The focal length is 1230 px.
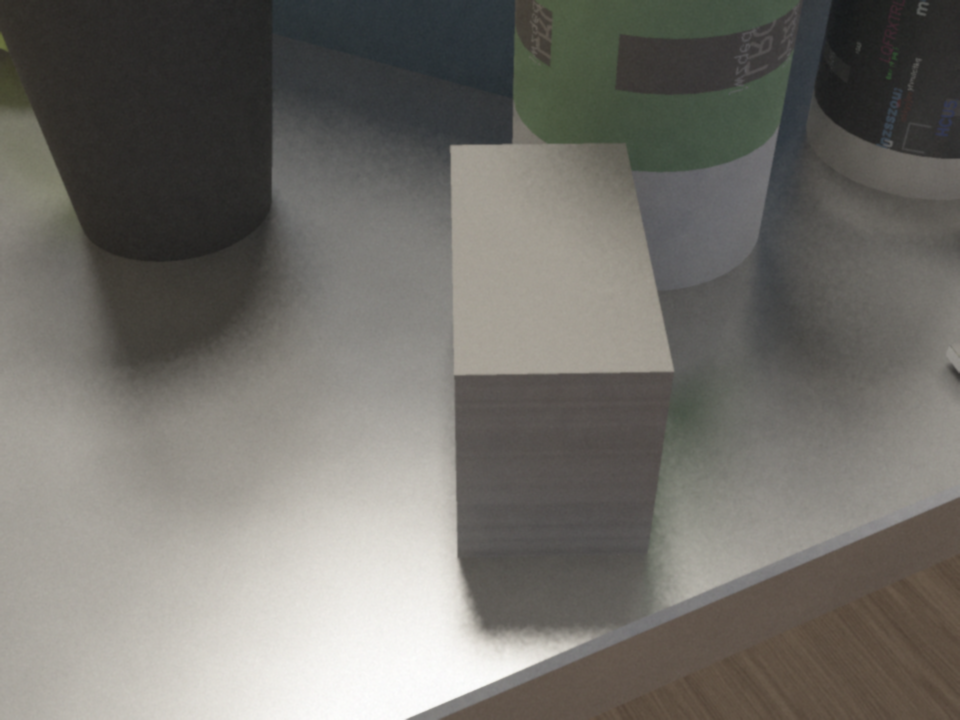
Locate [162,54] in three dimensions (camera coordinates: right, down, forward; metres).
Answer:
(-0.080, -0.077, 0.310)

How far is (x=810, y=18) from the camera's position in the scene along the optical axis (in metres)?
0.476

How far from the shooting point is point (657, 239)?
33.8 cm

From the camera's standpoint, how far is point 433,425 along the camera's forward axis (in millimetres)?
310

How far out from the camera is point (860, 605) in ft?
4.668

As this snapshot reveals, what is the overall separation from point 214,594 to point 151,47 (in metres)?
0.137

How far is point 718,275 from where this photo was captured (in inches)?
13.98

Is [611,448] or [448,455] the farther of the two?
[448,455]

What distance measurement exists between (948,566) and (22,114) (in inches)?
51.45

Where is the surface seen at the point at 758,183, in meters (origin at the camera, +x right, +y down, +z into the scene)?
(0.078, -0.049, 0.344)

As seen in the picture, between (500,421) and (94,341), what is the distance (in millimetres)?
138

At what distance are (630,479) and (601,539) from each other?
0.79 inches

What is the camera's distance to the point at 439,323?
1.115 feet

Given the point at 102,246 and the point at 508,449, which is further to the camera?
the point at 102,246

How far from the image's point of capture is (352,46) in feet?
1.481

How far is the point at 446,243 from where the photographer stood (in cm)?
36.7

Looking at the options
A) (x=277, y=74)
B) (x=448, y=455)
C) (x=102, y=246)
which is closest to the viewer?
(x=448, y=455)

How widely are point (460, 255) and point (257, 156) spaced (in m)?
0.111

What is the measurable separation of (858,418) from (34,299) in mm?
227

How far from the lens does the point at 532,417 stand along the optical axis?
0.249m

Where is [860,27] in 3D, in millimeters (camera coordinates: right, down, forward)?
(113, -99, 366)

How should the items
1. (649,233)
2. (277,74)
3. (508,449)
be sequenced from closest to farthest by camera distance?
(508,449), (649,233), (277,74)
